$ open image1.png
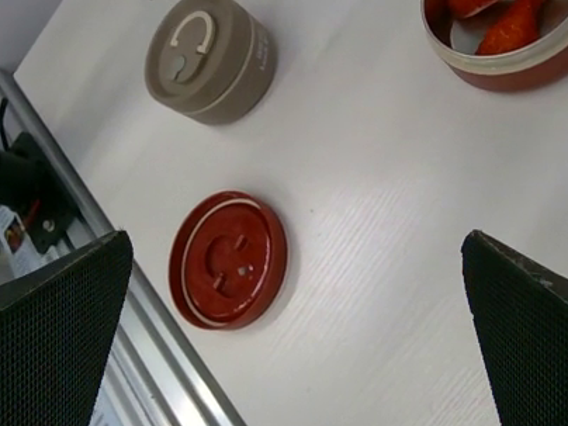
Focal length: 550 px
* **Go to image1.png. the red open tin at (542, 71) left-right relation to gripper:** right
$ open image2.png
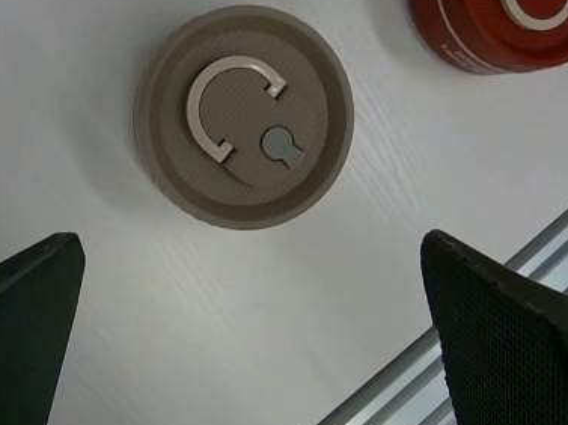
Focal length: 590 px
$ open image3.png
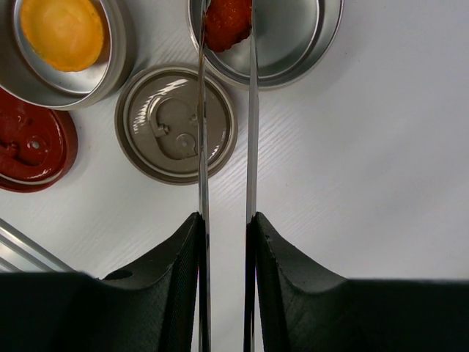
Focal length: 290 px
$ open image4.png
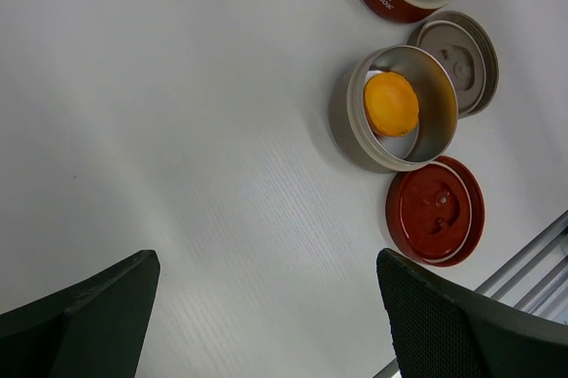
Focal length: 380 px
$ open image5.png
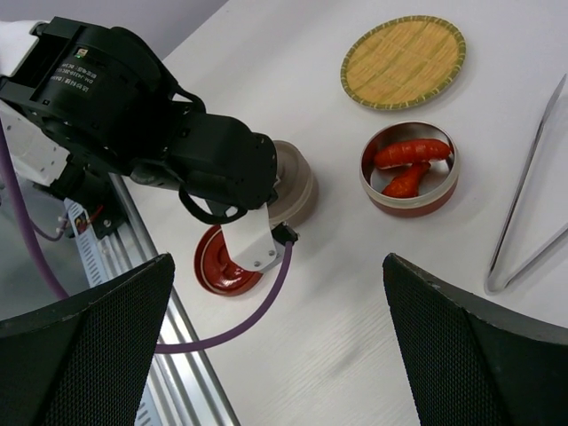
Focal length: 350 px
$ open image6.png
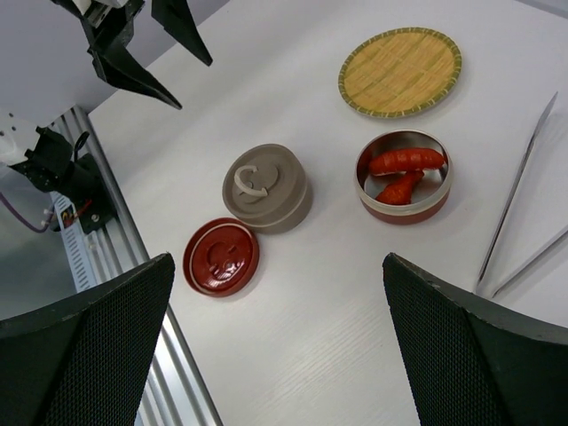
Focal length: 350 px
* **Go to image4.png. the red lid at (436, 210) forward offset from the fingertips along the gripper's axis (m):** 0.18
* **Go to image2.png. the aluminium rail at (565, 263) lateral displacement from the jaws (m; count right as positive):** +0.24
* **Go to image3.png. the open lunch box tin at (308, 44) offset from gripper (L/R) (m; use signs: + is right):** +0.07
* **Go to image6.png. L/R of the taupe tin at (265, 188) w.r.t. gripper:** left
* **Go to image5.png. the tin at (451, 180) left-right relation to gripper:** right
